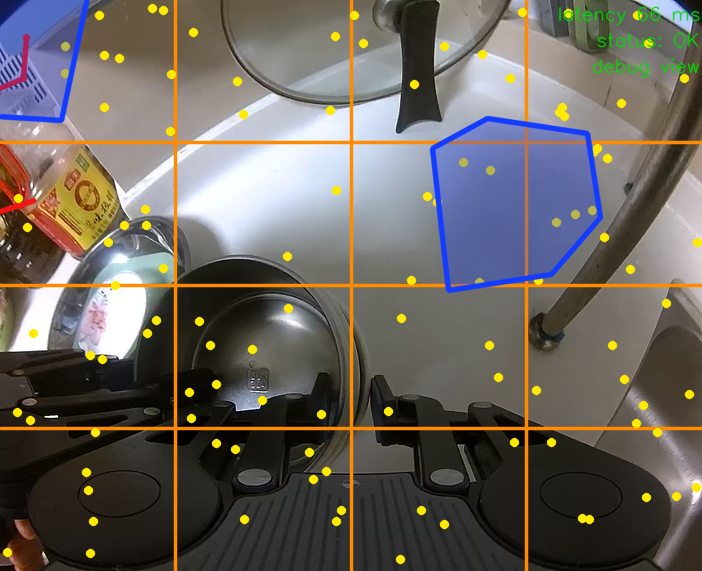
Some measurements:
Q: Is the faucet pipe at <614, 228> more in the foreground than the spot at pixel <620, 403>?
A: yes
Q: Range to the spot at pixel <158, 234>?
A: around 27.9 cm
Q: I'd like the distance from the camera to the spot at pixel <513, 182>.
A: around 28.3 cm
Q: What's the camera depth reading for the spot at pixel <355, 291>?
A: around 25.4 cm
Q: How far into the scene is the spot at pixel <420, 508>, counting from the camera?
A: around 4.9 cm
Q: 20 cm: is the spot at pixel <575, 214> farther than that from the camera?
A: yes
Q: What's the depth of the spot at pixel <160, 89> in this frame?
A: around 23.4 cm
